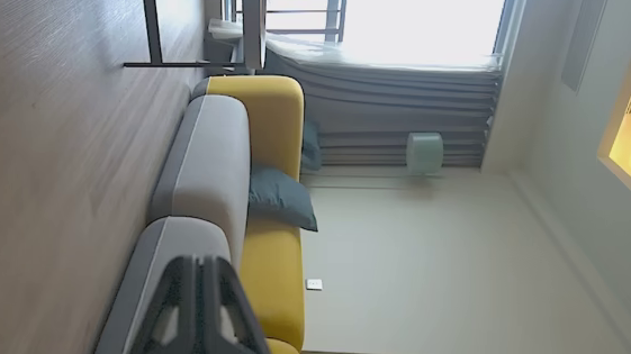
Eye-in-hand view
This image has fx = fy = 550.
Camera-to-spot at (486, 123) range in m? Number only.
3.69
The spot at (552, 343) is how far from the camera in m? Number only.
2.60
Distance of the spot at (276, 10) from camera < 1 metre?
no
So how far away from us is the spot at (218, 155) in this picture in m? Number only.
2.17
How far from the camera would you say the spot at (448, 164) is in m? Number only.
3.78
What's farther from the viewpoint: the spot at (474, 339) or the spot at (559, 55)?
spot at (559, 55)
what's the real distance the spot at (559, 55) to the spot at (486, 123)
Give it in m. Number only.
0.54
